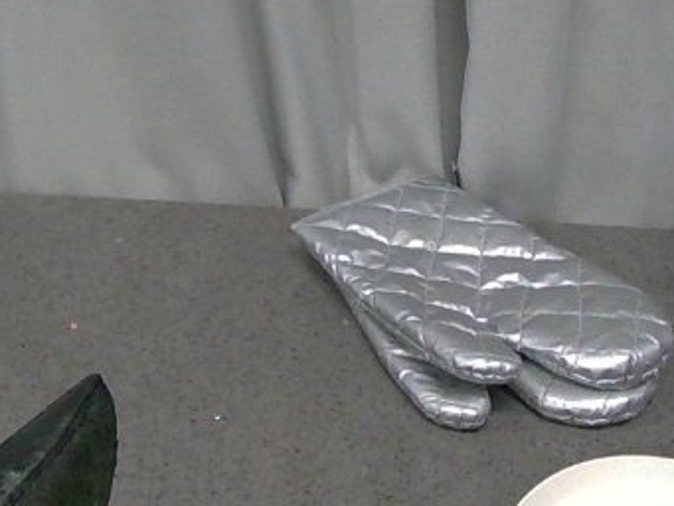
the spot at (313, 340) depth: 56cm.
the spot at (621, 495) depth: 44cm.
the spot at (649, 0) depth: 58cm.
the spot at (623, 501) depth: 44cm.
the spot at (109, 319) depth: 57cm.
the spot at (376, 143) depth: 67cm.
